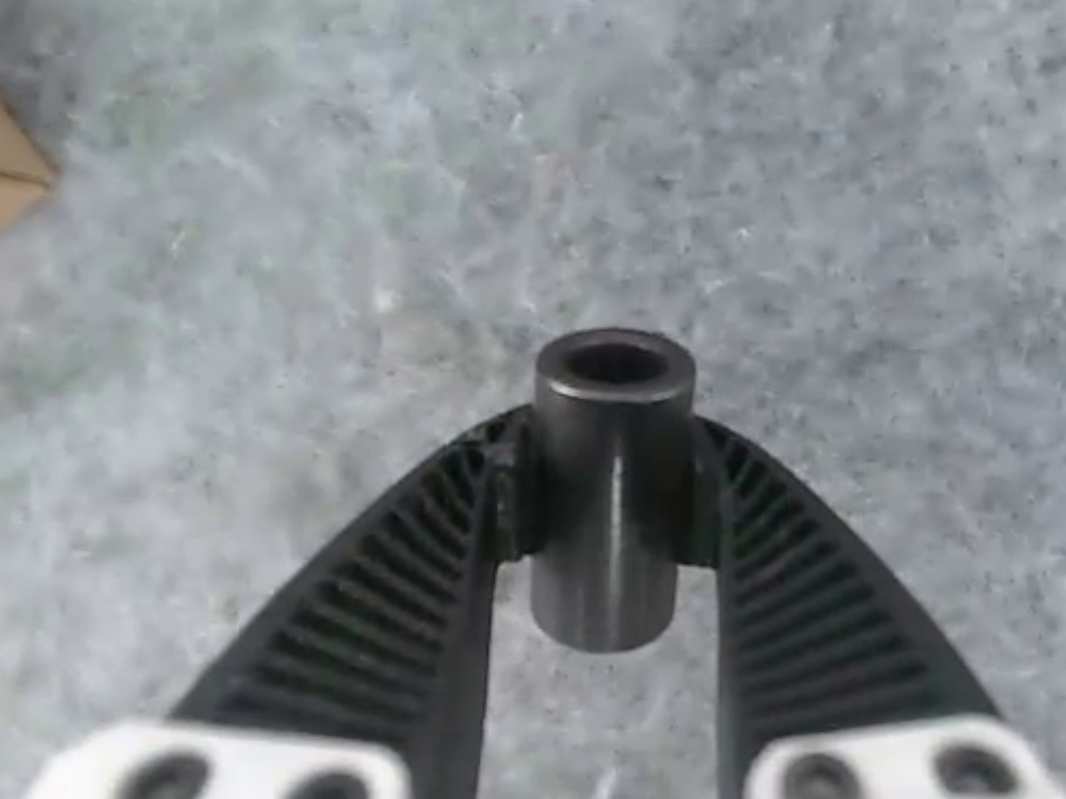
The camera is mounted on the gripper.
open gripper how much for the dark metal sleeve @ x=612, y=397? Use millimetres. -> 17 mm
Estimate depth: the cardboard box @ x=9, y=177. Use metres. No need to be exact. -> 0.16 m
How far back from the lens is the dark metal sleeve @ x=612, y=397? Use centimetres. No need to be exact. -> 11 cm
